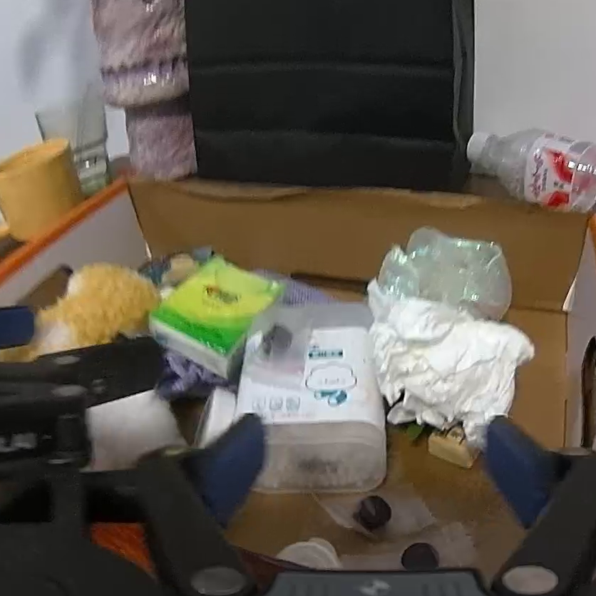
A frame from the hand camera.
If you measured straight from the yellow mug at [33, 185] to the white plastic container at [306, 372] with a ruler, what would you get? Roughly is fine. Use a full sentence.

distance from the yellow mug at [33, 185] to the white plastic container at [306, 372] is roughly 40 centimeters

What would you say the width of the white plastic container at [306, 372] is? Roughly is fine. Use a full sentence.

The width of the white plastic container at [306, 372] is 6 centimeters.

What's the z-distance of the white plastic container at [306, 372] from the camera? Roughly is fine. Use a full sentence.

The estimated depth of the white plastic container at [306, 372] from the camera is 22 centimeters.

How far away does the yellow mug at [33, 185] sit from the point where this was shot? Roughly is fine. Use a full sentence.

Seen from the camera, the yellow mug at [33, 185] lies at a depth of 43 centimeters.

